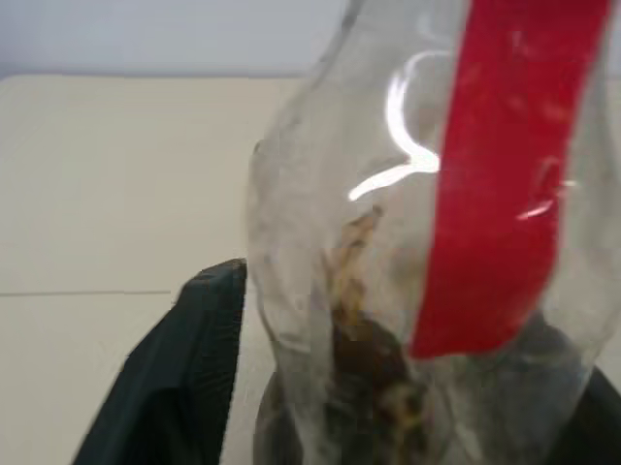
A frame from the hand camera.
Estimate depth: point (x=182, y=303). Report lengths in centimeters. 7.6
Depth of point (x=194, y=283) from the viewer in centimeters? 8.4
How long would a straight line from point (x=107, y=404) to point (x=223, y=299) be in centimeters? 2.6
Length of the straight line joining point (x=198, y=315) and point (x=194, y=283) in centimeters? 1.5
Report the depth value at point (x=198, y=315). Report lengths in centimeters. 7.1
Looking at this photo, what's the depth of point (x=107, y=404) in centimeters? 6.0
